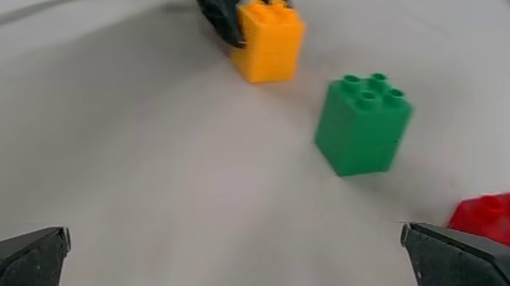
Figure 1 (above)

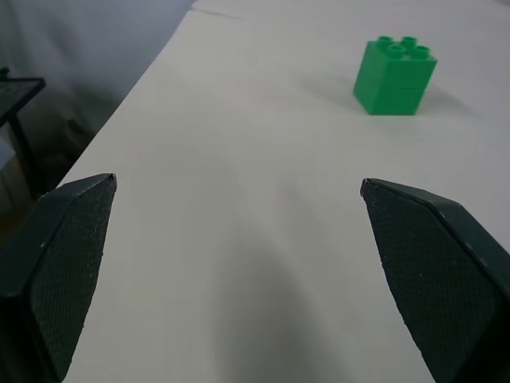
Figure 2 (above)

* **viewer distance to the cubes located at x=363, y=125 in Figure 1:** 22 centimeters
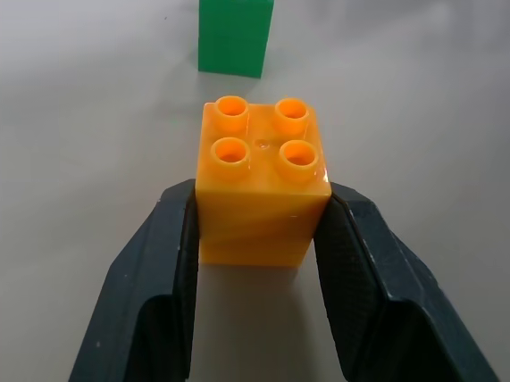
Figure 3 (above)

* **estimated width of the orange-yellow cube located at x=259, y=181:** 3 centimeters
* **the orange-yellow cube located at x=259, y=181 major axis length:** 5 centimeters
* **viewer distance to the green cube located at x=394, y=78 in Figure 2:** 23 centimeters
